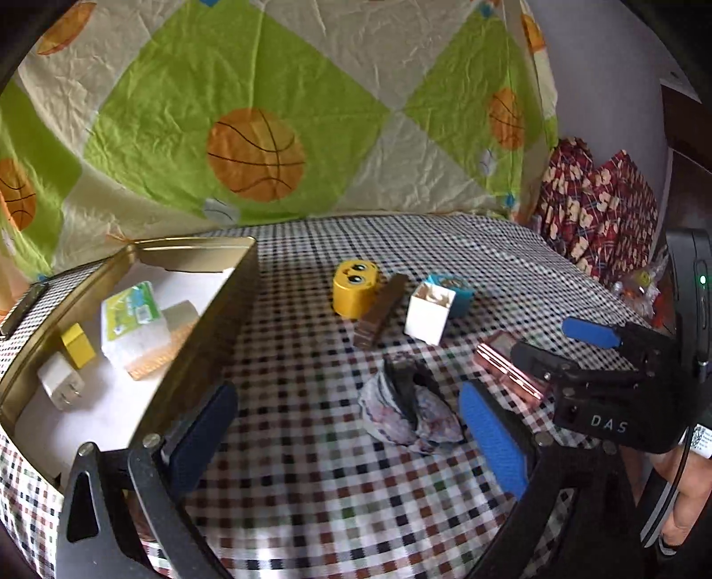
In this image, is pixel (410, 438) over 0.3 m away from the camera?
no
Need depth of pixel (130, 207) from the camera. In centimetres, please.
Around 32.5 cm.
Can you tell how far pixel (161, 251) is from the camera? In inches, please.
About 11.1 in from the camera.
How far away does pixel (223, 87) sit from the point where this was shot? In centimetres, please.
Approximately 26.9 cm.
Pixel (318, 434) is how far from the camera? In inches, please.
Depth: 6.0 in.
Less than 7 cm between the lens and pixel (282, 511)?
no
